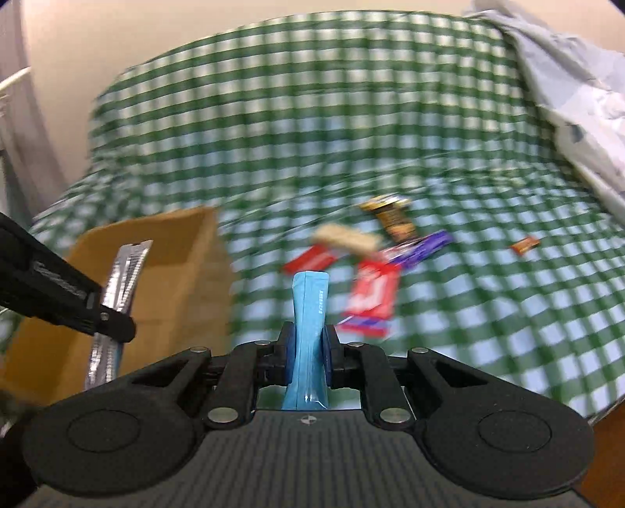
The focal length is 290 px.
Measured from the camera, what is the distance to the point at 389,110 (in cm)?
58.3

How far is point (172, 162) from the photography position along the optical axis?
2.099 feet

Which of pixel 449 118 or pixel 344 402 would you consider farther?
pixel 449 118

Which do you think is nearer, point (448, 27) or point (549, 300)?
point (549, 300)

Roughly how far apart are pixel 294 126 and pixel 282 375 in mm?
615

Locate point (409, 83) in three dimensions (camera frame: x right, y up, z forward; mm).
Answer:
(230, 412, 557)

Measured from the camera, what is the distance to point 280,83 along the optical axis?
567 millimetres

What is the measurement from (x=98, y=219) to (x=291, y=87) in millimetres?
525

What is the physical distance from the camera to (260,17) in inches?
22.44

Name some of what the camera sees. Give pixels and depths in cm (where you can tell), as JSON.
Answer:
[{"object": "box", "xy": [183, 266]}, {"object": "small brown candy", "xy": [525, 245], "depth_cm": 41.2}, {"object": "light blue stick packet", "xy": [310, 308], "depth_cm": 14.4}, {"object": "silver packet", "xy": [120, 281]}]

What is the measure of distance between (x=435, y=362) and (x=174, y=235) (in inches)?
17.33

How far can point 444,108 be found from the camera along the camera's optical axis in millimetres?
574

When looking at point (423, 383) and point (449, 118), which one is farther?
point (449, 118)

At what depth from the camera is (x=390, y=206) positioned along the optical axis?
20.63 inches

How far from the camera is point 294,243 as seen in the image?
51.1 centimetres

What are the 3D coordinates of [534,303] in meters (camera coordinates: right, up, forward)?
(0.320, -0.059, 0.324)

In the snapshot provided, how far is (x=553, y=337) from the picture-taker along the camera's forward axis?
273 millimetres

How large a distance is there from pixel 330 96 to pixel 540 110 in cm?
61.3
